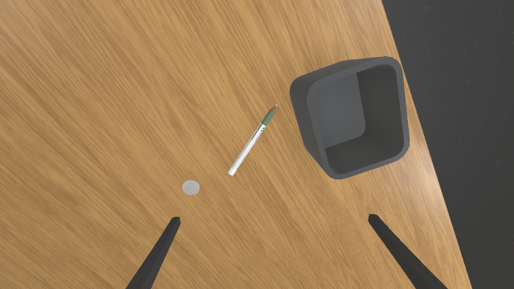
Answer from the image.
From the wrist cam's viewpoint, getting the tool on the bin @ (352,115) means going up.
The lateral move that lines the hand up with the spot at (383,79) is 12 cm right.
Counting only the direction the gripper points, the coin @ (190,187) is ahead of the jaw tips by 17 cm.
Measured left/right from the fingertips, the coin @ (190,187) sits 10 cm left.
The bin @ (352,115) sits 29 cm from the camera.
As shown by the wrist cam, the gripper reaches the spot at (383,79) in aim by moving up.
